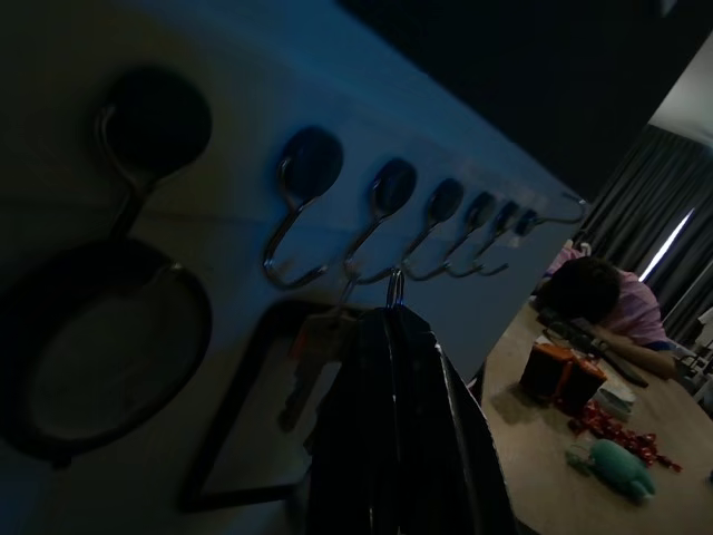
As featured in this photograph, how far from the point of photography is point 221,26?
89 mm

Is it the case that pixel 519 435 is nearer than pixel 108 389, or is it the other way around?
pixel 108 389

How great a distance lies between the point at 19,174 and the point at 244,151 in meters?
0.044

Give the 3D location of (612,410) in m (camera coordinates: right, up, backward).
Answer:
(0.502, -0.287, -0.904)

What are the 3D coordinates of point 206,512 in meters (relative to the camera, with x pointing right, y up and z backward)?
(-0.068, -0.109, -0.202)

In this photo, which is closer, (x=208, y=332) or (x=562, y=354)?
(x=208, y=332)

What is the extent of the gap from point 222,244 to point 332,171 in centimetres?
3.8

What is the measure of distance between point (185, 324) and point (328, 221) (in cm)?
5.3

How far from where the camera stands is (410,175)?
161 millimetres

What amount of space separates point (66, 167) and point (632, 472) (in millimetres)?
797

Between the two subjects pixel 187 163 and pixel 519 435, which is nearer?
pixel 187 163

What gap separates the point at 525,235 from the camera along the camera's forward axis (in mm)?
300

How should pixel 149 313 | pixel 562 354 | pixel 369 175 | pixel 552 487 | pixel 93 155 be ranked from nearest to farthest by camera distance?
1. pixel 93 155
2. pixel 149 313
3. pixel 369 175
4. pixel 552 487
5. pixel 562 354

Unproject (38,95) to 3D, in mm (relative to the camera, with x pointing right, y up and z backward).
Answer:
(-53, 29, -75)

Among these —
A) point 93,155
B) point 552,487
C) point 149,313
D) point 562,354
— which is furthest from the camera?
point 562,354

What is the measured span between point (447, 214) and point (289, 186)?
0.301ft

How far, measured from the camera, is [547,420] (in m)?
0.755

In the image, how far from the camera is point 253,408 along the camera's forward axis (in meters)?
0.182

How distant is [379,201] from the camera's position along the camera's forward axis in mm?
156

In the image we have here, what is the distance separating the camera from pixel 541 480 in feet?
1.930

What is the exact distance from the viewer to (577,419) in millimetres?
810

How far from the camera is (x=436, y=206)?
186 mm

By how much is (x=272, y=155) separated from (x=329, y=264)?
0.054m
